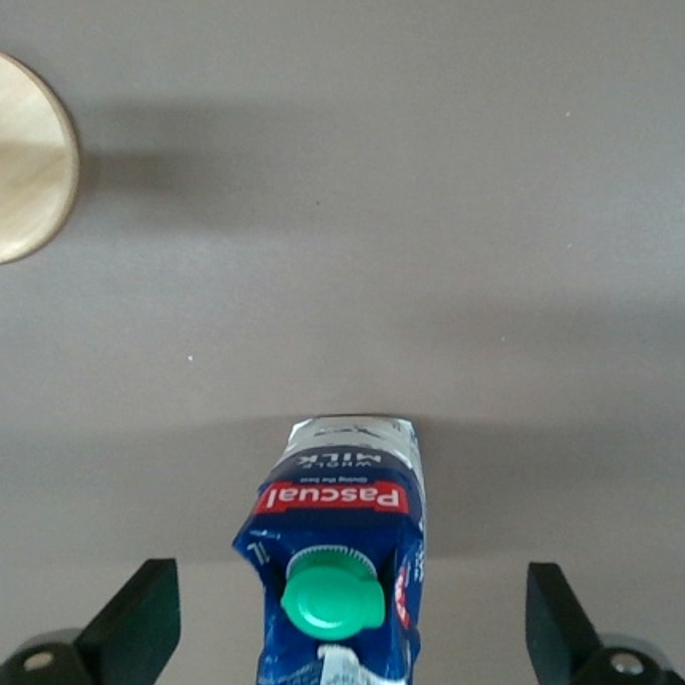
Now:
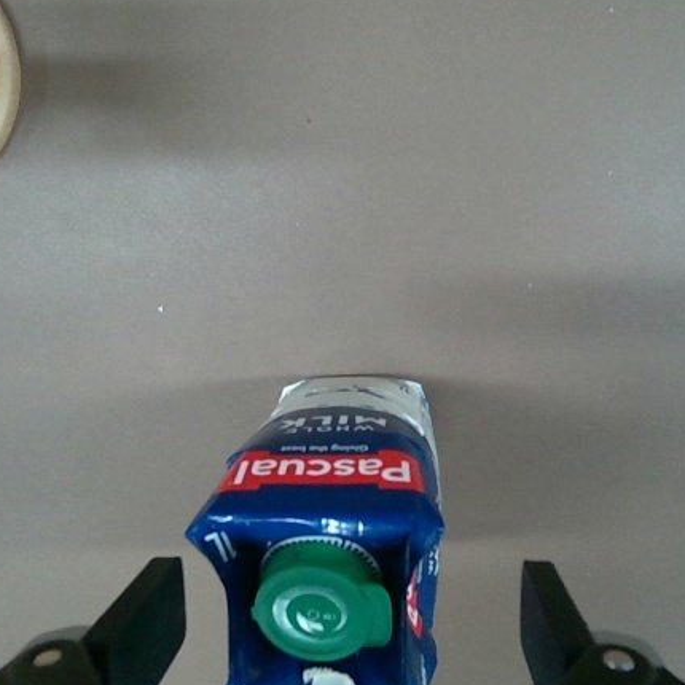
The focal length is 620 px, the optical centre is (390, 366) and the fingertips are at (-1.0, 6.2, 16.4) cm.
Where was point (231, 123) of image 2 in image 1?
[252, 204]
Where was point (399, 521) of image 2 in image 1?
[389, 535]
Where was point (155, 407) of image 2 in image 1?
[184, 440]
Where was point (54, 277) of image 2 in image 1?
[101, 332]
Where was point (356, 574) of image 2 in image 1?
[358, 574]
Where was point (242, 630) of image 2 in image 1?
[274, 615]
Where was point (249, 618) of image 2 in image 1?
[279, 607]
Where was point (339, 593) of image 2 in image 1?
[344, 588]
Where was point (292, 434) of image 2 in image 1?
[308, 468]
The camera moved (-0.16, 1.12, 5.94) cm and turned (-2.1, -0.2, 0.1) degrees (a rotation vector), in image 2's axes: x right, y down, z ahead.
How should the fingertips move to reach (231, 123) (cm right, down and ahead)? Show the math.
In image 1: (252, 204)
Lens distortion: small
With the camera's turn undone = (252, 204) rotated by (2.1, 0.2, -0.1) degrees = (253, 180)
Shift in y = 180 - 123 = 57 px
Pixels from centre = 180 - 366 = -186 px
Depth = (focal length * move down - pixels from centre * move ahead) / shift = (620 * 1.12 - (-186) * 5.94) / 57 = (694.4 - (-1104.84)) / 57 = 1799.24 / 57 = 31.6 cm
Right of the camera = (x - centre x) * depth / focal length = (231 - 390) * 31.6 / 620 = -8.1 cm
Down from the camera = (y - centre y) * depth / focal length = (123 - 366) * 31.6 / 620 = -12.4 cm
From the fingertips = (right, down, depth) - fingertips = (-8.1, -12.4, 31.6) - (-1.0, 6.2, 16.4) = (-7.1, -18.6, 15.2) cm
Is that point where the fingertips would close? no
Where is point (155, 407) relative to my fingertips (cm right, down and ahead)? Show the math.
In image 1: (184, 440)
Lens distortion: small
With the camera's turn undone = (184, 440) rotated by (2.1, 0.2, -0.1) degrees = (187, 417)
Shift in x = 187 - 155 = 32 px
Pixels from centre = 187 - 390 = -203 px
Depth = (focal length * move right - pixels from centre * move ahead) / shift = (620 * (-0.16) - (-203) * 5.94) / 32 = (-99.2 - (-1205.82)) / 32 = 1106.62 / 32 = 34.6 cm
Right of the camera = (x - centre x) * depth / focal length = (155 - 390) * 34.6 / 620 = -13.1 cm
Down from the camera = (y - centre y) * depth / focal length = (407 - 366) * 34.6 / 620 = 2.3 cm
From the fingertips = (right, down, depth) - fingertips = (-13.1, 2.3, 34.6) - (-1.0, 6.2, 16.4) = (-12.1, -3.9, 18.2) cm
Is that point where the fingertips would close? no
